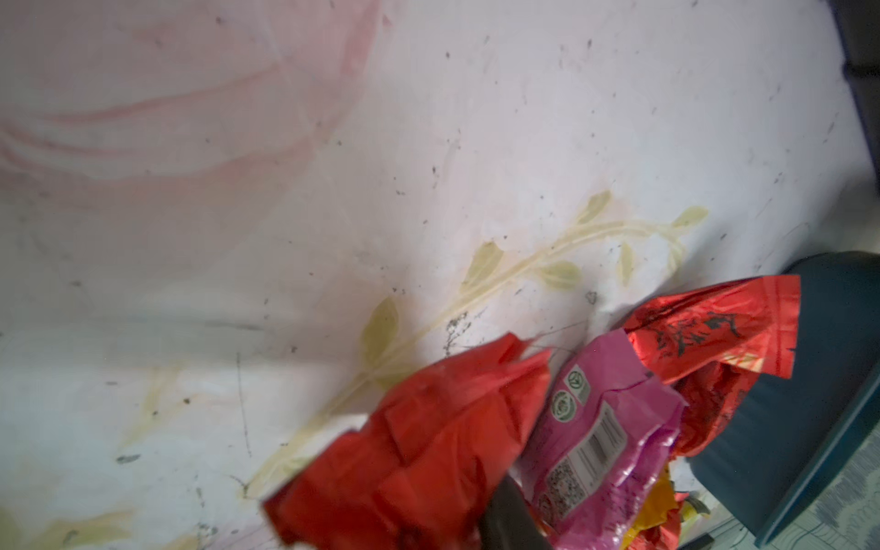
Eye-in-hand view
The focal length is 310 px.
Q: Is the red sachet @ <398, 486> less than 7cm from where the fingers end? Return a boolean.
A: True
